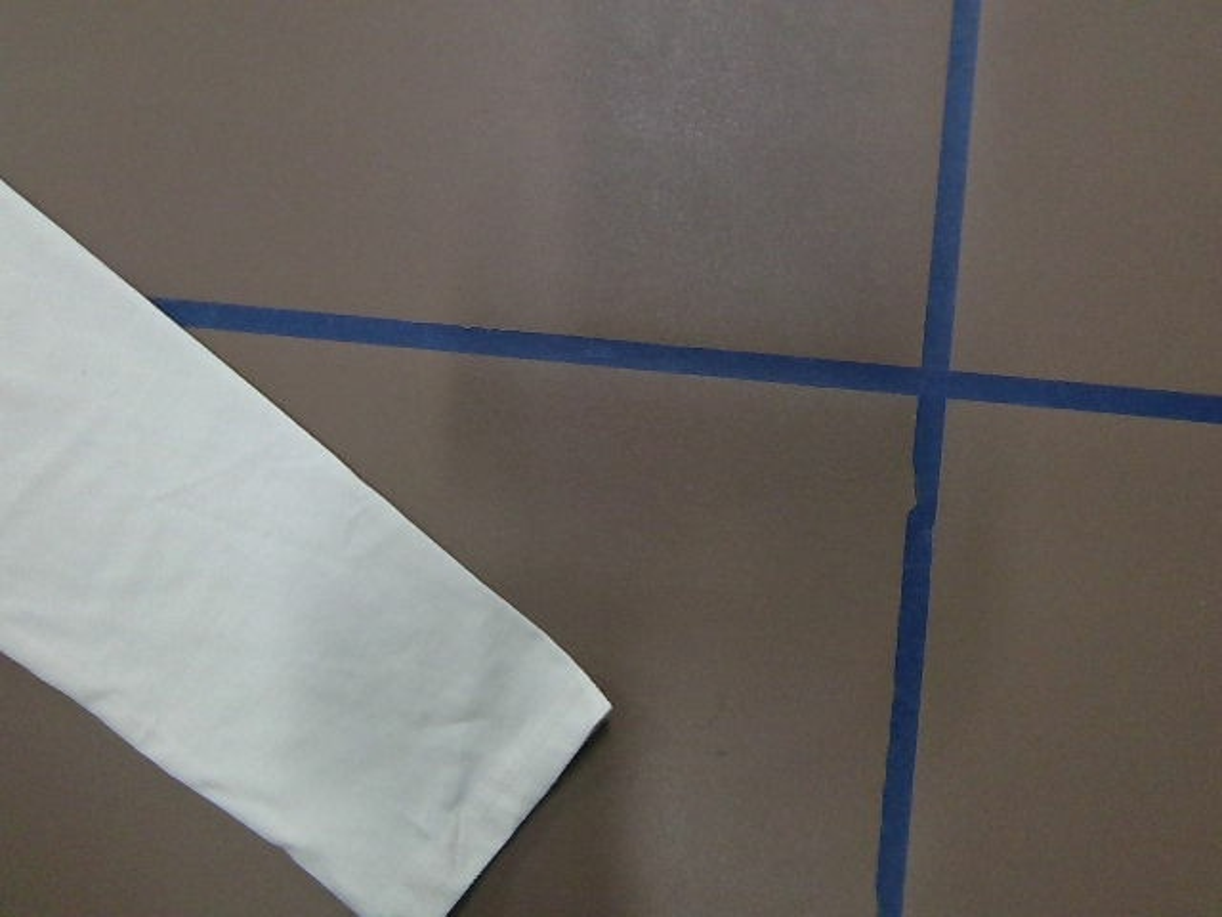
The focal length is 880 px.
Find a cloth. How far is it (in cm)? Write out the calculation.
Position in the image: (210, 583)
Edges: (92, 709), (312, 440)
Apparent size = √((312 - 92)² + (709 - 440)²) = 348 px
Physical size ≈ 12.7 cm
Distance = focal length × physical size / apparent size = 880 × 12.7 / 348 = 32.1 cm
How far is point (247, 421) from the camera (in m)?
0.326
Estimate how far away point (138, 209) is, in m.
0.334
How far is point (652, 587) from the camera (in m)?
0.319
